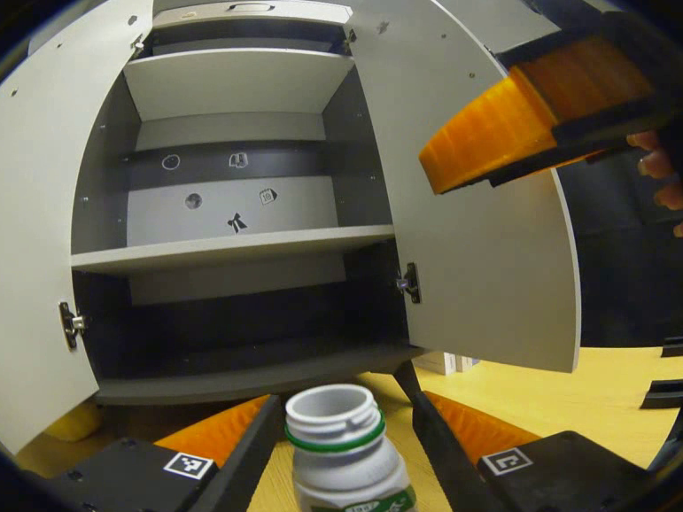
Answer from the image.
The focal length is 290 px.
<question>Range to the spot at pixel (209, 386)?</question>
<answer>33.2 centimeters</answer>
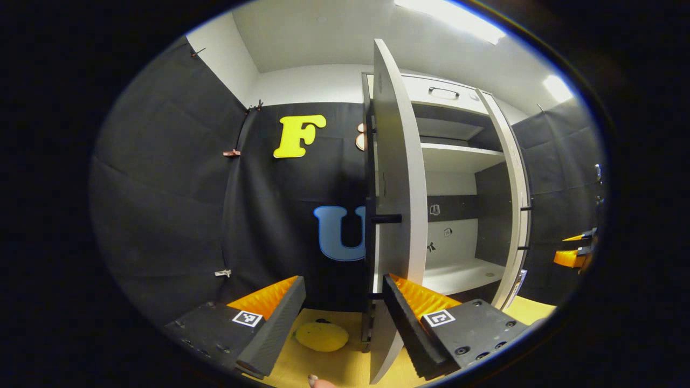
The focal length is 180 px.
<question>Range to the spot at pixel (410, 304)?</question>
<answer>8.4 centimeters</answer>
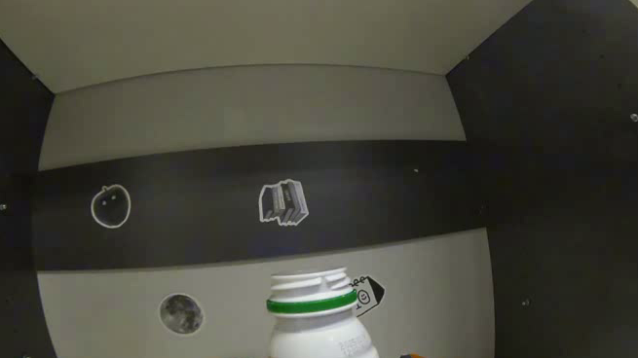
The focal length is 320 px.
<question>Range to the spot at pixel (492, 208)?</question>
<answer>31.2 centimeters</answer>
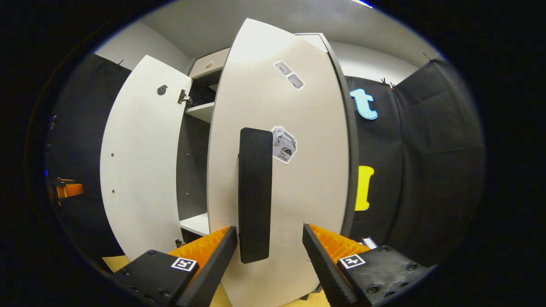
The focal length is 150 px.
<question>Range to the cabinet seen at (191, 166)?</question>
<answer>46.9 centimeters</answer>
